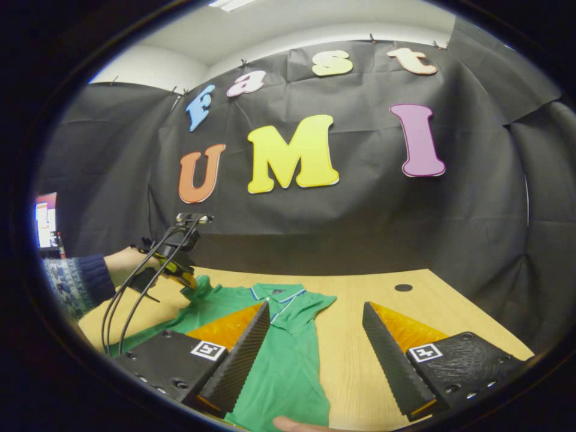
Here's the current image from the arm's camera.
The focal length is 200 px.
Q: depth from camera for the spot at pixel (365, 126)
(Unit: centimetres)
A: It's roughly 57.0 centimetres from the lens.
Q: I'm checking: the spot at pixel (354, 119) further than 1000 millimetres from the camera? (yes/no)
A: no
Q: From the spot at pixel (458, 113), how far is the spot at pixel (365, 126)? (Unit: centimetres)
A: ~40.0 centimetres
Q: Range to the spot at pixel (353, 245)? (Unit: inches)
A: Maybe 24.0 inches.
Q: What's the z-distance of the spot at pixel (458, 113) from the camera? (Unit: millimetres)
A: Its depth is about 395 millimetres.
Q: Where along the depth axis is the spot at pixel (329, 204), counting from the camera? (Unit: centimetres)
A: I'd say 61.5 centimetres.
